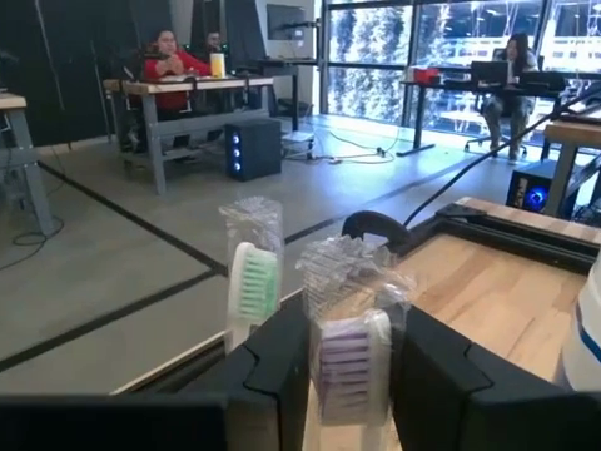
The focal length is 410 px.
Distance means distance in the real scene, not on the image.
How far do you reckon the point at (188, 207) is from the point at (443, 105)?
~3.03 m.
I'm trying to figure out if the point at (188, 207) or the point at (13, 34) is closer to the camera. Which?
The point at (188, 207).
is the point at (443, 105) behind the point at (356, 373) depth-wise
Yes.
